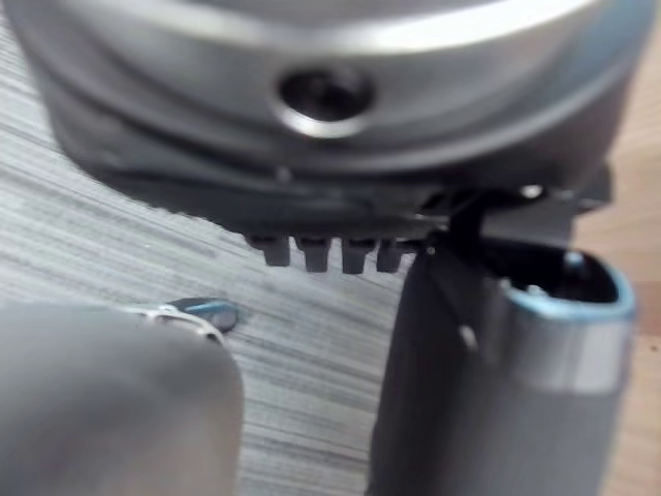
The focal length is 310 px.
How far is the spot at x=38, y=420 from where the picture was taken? It's about 7.4 cm away.
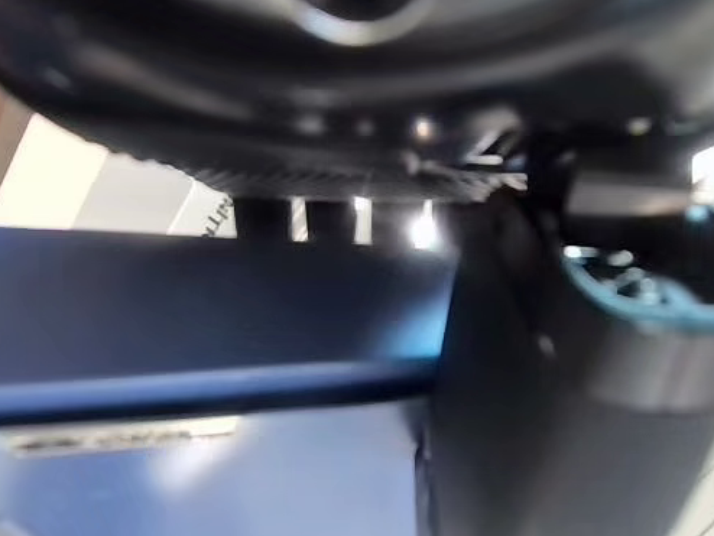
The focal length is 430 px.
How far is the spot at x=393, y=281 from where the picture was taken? It's about 9.3 cm away.
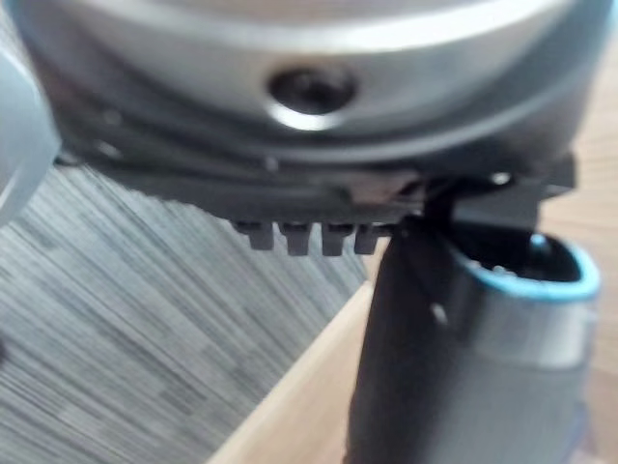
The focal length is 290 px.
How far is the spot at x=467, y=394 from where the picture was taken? It's about 5.1 cm away.
